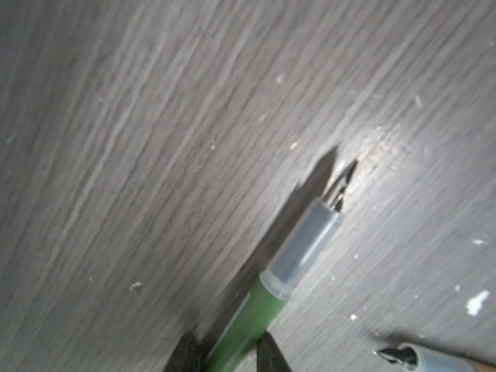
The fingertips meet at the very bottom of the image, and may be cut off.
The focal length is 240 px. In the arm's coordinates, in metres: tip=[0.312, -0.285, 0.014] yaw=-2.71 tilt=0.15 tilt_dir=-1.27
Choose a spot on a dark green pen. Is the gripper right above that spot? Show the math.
Dark green pen: pixel (244, 325)
Where the gripper would land: (222, 349)
Gap right in the image ≈ 0.007 m
Gap up in the image ≈ 0.015 m
Image right, in the arm's axes = (cos(yaw), sin(yaw)) = (cos(-2.71), sin(-2.71)) = (-0.908, -0.418)
Image up, in the arm's axes = (-sin(yaw), cos(yaw)) = (0.418, -0.908)
Move = gap right * image right + gap up * image up = 0.007 * (-0.908, -0.418) + 0.015 * (0.418, -0.908) = (0.000, -0.017) m
Goal = tip + move = (0.312, -0.285) + (0.000, -0.017) = (0.312, -0.302) m
Distance to move = sqrt(0.000^2 + (-0.017)^2) = 0.017 m
Lined up (within 0.02 m)? 0.017 < 0.02, so yes
